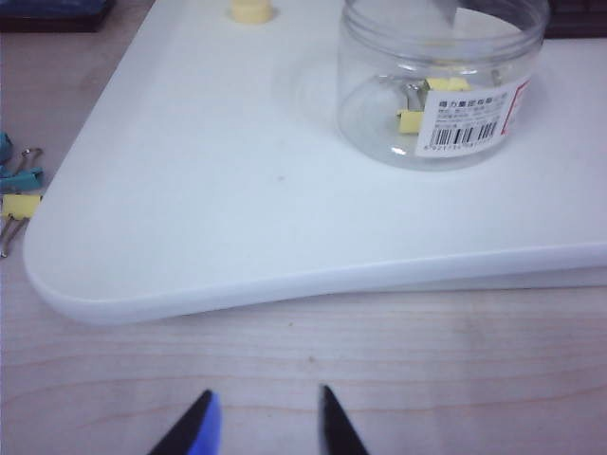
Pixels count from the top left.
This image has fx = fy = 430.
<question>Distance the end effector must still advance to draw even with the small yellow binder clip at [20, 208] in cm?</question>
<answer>18.6 cm</answer>
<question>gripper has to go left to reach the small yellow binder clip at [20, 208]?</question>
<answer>Yes</answer>
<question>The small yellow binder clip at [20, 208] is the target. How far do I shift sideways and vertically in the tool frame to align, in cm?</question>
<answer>Left by 18.2 cm and down by 4.5 cm</answer>
